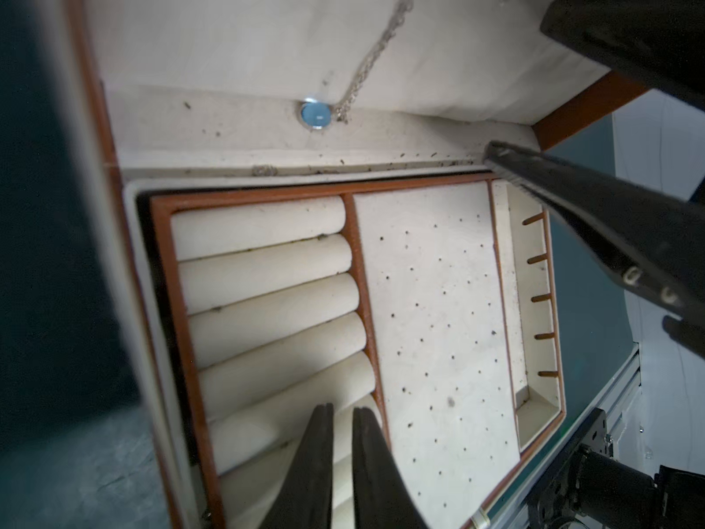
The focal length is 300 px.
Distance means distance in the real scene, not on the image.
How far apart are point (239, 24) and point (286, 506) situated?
99 millimetres

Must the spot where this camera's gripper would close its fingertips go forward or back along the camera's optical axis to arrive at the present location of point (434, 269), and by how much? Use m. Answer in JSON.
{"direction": "forward", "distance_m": 0.032}

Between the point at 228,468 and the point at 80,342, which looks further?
the point at 80,342

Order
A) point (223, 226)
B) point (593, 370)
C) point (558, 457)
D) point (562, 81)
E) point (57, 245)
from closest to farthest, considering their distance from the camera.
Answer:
point (223, 226)
point (57, 245)
point (562, 81)
point (558, 457)
point (593, 370)

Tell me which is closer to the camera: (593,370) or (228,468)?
(228,468)

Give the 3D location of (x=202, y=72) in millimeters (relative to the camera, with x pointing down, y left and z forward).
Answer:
(-46, 39, 74)

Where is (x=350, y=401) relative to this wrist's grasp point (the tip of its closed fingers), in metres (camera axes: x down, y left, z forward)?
(-0.004, -0.002, 0.006)

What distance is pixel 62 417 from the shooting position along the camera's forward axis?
0.11 meters

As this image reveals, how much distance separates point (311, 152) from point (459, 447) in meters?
0.14

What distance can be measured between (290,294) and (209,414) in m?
0.04

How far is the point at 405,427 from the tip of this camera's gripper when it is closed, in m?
0.03

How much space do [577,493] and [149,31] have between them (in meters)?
0.50

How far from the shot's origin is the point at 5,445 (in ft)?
0.32

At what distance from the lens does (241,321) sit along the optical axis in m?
0.08

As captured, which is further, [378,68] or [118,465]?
[118,465]

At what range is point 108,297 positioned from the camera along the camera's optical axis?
11.3 centimetres

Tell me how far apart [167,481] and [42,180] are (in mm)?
105

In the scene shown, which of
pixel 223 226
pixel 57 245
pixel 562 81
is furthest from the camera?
pixel 562 81

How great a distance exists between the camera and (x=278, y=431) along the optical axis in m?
0.09

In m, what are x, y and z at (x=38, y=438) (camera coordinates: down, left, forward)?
(0.057, 0.111, 0.103)

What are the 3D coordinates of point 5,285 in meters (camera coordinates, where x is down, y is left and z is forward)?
(0.007, 0.117, 0.097)

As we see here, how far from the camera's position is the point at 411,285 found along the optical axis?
12.0 cm

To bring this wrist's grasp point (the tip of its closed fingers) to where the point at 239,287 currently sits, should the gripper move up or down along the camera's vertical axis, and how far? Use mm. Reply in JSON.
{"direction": "up", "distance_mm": 42}

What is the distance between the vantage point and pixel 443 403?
5.18 inches

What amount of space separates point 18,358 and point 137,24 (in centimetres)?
11.1

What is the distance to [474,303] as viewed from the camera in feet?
0.48

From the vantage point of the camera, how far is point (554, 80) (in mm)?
141
